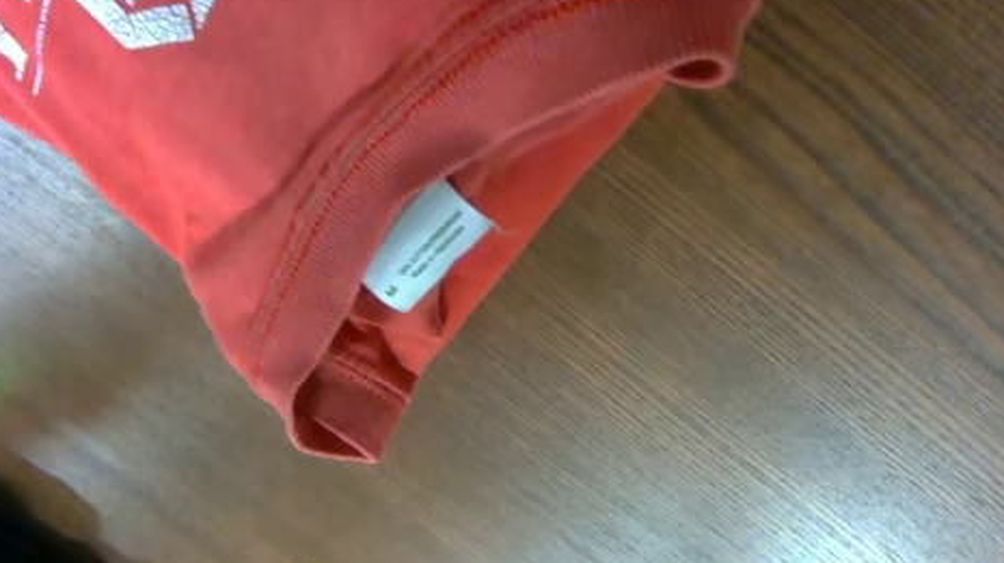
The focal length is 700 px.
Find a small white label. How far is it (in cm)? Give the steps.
Location: (441, 227)
Endpoints: (395, 223), (445, 270)
Size in pixels = sqrt((445 - 395)^2 + (270 - 223)^2) = 69 px
Real size ≈ 1.7 cm
Depth = focal length * real size / size in pixels = 700 * 1.7 / 69 = 17.2 cm
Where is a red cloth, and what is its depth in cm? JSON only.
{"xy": [264, 98], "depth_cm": 15.3}
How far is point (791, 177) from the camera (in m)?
0.185
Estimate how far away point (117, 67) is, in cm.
15.8
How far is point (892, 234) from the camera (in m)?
0.184
